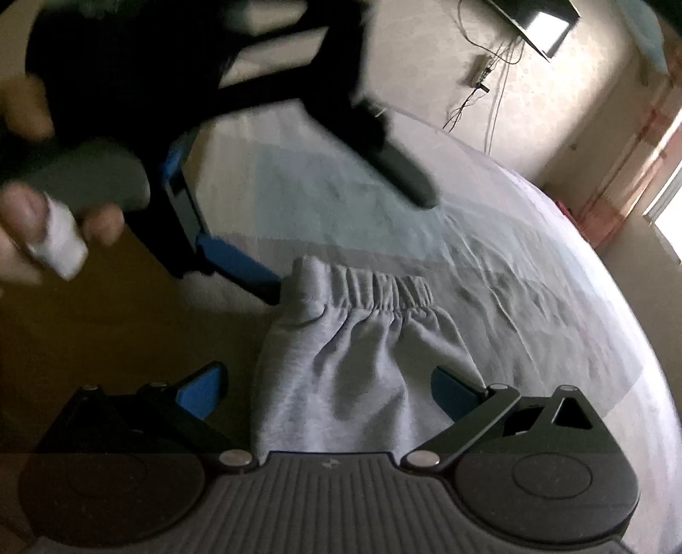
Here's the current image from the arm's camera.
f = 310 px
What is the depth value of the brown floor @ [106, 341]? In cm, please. Approximately 14.4 cm
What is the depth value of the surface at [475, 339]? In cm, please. Approximately 27.2 cm
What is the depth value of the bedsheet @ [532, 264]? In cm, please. Approximately 46.7 cm
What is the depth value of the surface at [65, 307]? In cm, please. Approximately 14.0 cm
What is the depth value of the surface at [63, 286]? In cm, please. Approximately 14.6 cm
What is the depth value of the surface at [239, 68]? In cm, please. Approximately 54.8 cm
